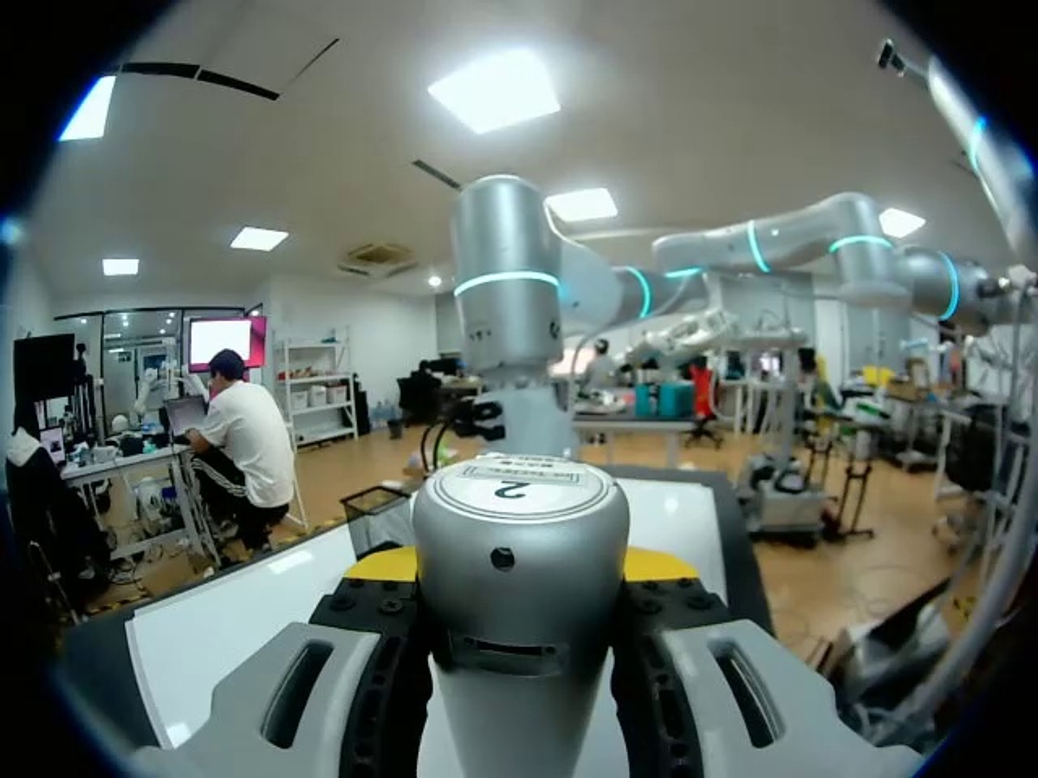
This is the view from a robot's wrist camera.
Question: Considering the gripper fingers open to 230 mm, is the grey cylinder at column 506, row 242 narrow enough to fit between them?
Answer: Yes.

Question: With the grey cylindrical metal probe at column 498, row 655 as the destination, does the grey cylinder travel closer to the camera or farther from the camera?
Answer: Closer.

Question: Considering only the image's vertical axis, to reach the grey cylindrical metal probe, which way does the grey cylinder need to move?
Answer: Down.

